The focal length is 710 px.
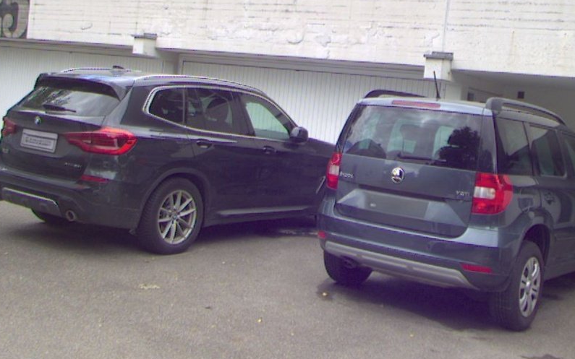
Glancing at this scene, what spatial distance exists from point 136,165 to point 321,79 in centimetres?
519

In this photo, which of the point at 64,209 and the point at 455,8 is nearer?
the point at 64,209

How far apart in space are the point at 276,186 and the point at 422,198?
9.68 feet

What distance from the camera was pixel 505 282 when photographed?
16.5 feet

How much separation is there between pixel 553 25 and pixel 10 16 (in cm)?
1072

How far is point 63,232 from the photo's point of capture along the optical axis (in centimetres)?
739

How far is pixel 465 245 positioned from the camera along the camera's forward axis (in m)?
4.93

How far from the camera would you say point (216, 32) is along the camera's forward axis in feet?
37.5

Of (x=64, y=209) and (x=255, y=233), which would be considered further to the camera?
(x=255, y=233)

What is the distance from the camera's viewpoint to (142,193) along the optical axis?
634 centimetres

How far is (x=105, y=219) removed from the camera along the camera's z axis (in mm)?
6238

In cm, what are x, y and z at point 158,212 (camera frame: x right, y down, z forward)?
(-114, 28, 651)

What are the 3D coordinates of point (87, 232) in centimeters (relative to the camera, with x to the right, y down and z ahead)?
(-202, 52, 747)

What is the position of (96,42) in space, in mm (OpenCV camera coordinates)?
(-3431, -2399, 13083)

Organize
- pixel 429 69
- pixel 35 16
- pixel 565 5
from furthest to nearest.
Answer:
pixel 35 16 → pixel 429 69 → pixel 565 5

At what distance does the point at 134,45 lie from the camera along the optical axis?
40.4 ft

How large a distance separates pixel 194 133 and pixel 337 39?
152 inches

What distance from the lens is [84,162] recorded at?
627cm

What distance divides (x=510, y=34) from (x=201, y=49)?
16.8ft

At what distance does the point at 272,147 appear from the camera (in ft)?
25.6

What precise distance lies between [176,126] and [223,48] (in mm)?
4790

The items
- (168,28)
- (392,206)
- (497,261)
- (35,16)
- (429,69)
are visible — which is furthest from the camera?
(35,16)

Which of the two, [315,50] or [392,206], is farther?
[315,50]
